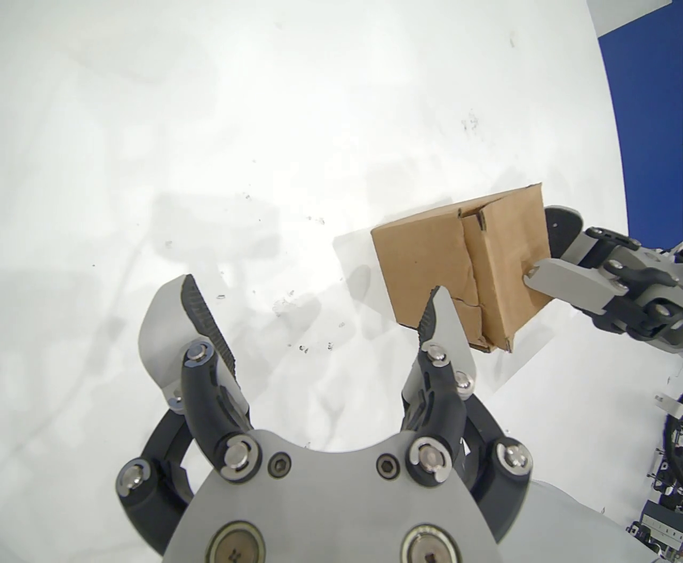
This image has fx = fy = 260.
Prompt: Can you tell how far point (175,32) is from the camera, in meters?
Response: ~0.133 m

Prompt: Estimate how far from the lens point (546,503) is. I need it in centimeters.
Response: ~26.8 cm

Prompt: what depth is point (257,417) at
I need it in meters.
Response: ~0.170 m

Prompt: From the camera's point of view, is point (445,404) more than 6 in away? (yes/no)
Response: no

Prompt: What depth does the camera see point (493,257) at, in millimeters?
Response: ~135 mm

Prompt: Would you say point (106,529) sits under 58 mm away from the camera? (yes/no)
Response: no

